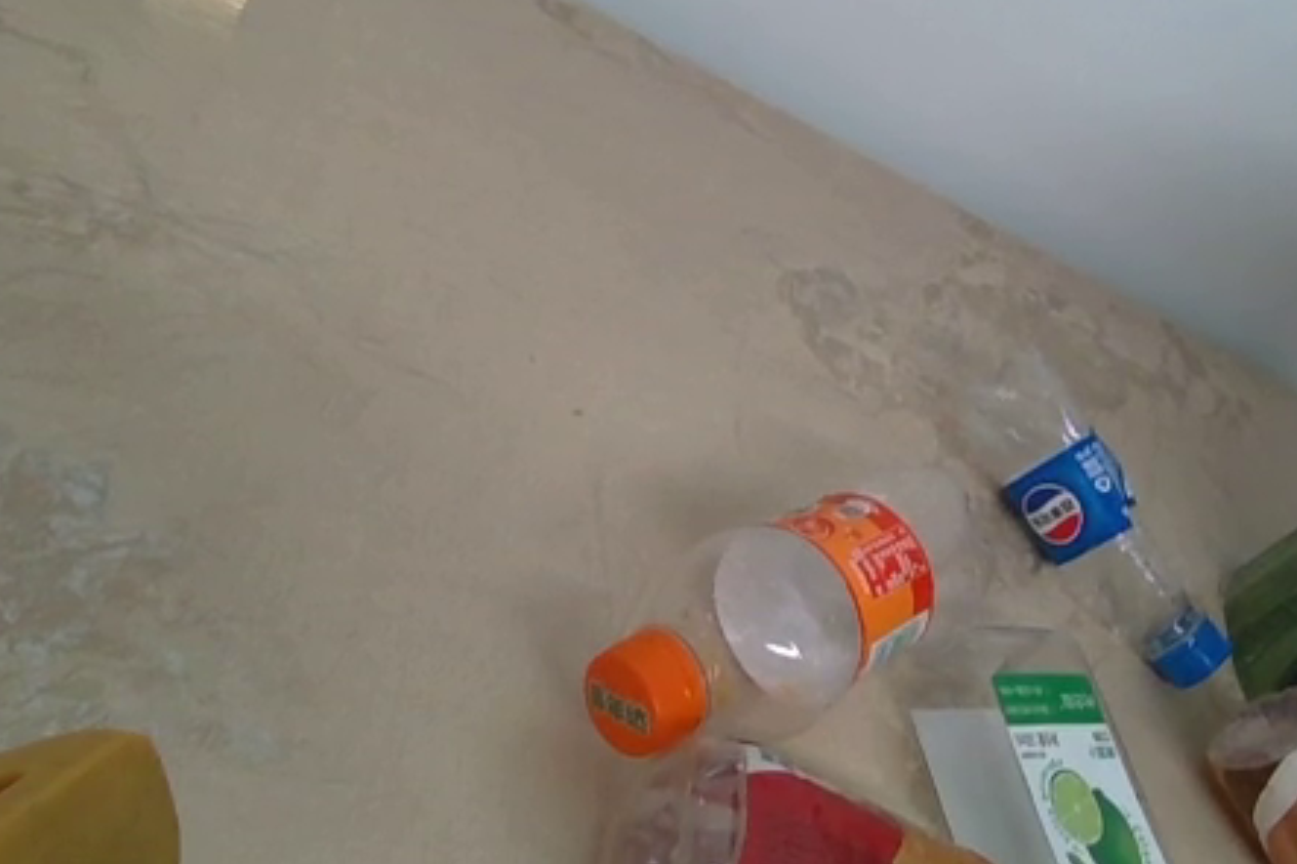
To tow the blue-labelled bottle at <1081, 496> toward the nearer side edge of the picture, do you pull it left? no
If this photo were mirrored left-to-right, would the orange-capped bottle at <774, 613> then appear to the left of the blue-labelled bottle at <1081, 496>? no
